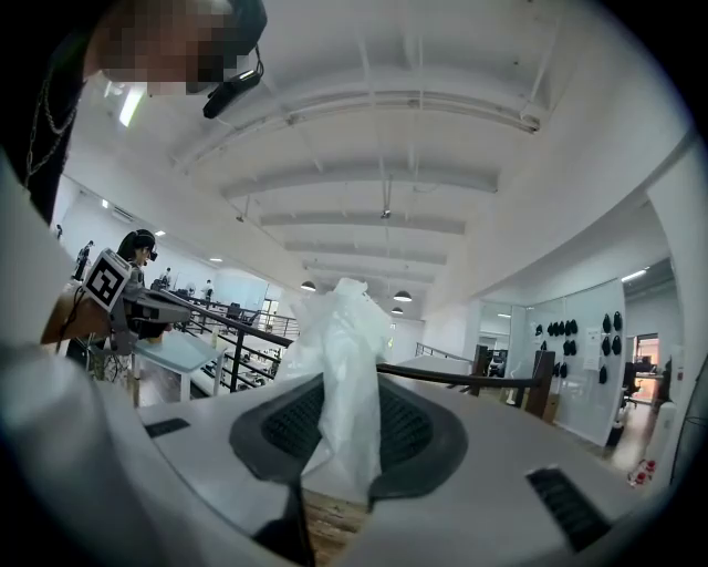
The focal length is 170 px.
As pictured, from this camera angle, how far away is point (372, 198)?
10.236 ft

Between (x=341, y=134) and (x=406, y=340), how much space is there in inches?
298.69

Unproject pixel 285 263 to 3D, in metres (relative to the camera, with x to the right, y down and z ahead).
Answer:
(-2.501, -0.853, 5.803)

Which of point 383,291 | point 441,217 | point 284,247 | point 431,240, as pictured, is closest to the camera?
point 441,217

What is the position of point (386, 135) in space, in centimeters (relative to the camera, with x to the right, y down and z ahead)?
(42.4, -200.2, 175.7)

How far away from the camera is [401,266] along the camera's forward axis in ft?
18.68

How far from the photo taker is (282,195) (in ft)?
10.92

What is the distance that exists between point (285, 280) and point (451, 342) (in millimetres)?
5650

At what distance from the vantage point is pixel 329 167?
2474 millimetres

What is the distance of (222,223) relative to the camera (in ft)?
12.59

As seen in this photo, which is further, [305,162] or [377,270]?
[377,270]

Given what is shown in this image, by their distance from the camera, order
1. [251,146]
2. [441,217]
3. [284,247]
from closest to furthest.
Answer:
[251,146]
[441,217]
[284,247]

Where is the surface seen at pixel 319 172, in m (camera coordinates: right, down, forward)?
(-0.619, -1.992, 2.553)

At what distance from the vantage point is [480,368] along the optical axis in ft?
6.89

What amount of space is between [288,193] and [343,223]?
144.6cm

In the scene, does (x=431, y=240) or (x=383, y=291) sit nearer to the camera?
(x=431, y=240)

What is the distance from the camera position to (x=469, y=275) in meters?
2.89

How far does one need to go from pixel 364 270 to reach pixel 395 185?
4.01m

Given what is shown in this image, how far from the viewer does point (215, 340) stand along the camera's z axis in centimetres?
130.7

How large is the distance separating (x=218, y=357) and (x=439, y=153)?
361.7 centimetres

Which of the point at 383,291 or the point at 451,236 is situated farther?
the point at 383,291

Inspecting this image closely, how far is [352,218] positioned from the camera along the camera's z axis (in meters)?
3.87

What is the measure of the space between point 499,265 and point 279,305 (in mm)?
6732
